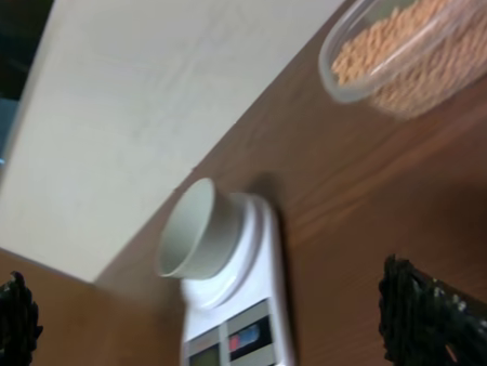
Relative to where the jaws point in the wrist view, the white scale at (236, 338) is 0.201 m down.
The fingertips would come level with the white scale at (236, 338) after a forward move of 0.164 m.
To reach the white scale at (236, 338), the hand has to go right.
